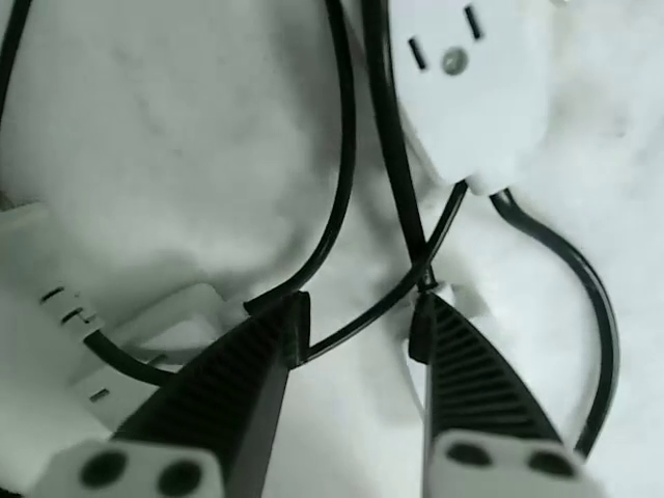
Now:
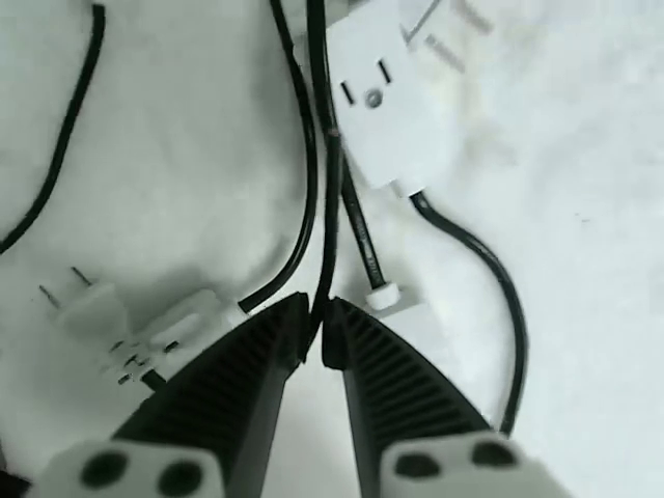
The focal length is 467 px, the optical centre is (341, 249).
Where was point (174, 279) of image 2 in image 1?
[159, 268]
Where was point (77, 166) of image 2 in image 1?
[18, 117]
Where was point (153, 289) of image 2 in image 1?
[132, 280]
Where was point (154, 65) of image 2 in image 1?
out of view
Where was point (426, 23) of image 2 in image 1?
out of view
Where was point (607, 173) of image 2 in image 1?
out of view
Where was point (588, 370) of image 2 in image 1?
out of view
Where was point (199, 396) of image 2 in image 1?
on the gripper
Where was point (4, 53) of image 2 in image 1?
out of view
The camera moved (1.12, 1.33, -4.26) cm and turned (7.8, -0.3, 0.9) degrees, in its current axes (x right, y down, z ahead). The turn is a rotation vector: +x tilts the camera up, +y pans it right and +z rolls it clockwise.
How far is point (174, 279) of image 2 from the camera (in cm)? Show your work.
Same point in image 1: (159, 268)
Lens distortion: small
With the camera's turn undone = (159, 268) rotated by (-7.8, 0.3, -0.9) degrees = (160, 335)
Parallax in y = 335 - 279 = 56 px
Pixels from centre = 335 - 249 = 86 px
Depth = (focal length * move down - pixels from centre * move ahead) / parallax = (467 * 1.33 - 86 * (-4.26)) / 56 = (621.11 - (-366.36)) / 56 = 987.47 / 56 = 17.6 cm
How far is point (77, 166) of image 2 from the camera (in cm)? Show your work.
Same point in image 1: (18, 117)
Lens distortion: small
With the camera's turn undone = (18, 117) rotated by (-7.8, 0.3, -0.9) degrees = (29, 189)
Parallax in x = 29 - 77 = -48 px
Pixels from centre = 29 - 341 = -312 px
Depth = (focal length * move right - pixels from centre * move ahead) / parallax = (467 * 1.12 - (-312) * (-4.26)) / (-48) = (523.04 - 1329.12) / (-48) = -806.08 / (-48) = 16.8 cm
